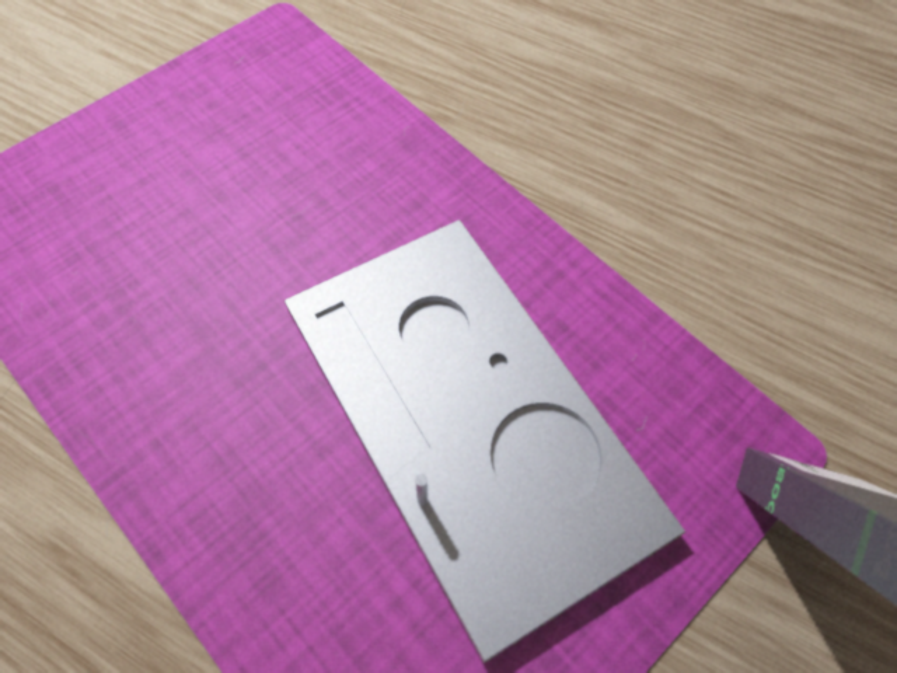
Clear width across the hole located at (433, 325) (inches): 1.2in
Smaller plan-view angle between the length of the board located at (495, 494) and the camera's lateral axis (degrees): 60 deg
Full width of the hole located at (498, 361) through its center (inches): 0.3in
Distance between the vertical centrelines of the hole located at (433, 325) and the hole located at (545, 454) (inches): 2.8in
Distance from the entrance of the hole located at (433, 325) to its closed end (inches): 0.2in
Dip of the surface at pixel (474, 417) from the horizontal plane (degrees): 0 deg
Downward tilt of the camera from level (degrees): 62 deg
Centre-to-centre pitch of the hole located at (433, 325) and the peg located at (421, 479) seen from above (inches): 2.9in
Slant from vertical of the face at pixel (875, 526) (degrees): 0 deg
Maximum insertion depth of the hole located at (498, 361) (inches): 0.2in
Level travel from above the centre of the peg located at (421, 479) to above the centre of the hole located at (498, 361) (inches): 2.6in
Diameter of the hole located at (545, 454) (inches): 1.7in
